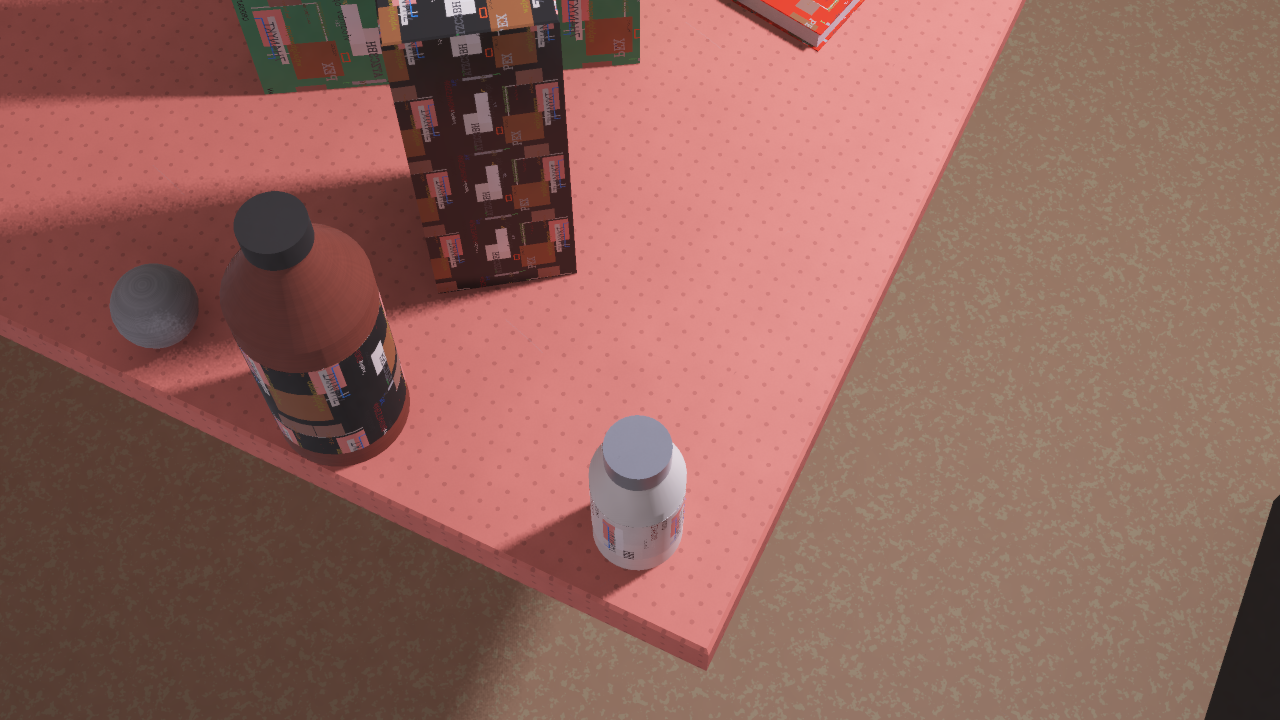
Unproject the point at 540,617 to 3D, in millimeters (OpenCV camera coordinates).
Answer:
(-89, 230, 1344)

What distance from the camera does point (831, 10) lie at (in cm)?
85.3

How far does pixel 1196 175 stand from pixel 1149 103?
99 mm

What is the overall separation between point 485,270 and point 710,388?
0.428 ft

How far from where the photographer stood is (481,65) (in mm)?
628

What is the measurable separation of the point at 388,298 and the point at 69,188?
0.191m

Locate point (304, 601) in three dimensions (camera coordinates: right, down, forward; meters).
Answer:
(-0.302, 0.217, 1.350)

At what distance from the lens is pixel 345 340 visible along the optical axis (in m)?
0.642

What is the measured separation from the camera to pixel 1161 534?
1381 millimetres

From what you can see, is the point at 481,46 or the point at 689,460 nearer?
the point at 481,46

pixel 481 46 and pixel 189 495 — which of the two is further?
pixel 189 495

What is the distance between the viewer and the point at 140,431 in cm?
142.7

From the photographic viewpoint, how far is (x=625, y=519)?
0.658m

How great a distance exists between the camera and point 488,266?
768 millimetres

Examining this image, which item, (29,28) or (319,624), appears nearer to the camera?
(29,28)

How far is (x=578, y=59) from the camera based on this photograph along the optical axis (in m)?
0.845

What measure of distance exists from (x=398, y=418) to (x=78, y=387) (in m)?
0.829

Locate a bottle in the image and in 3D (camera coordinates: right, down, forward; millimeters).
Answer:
(637,494), at (-1, 58, 648)
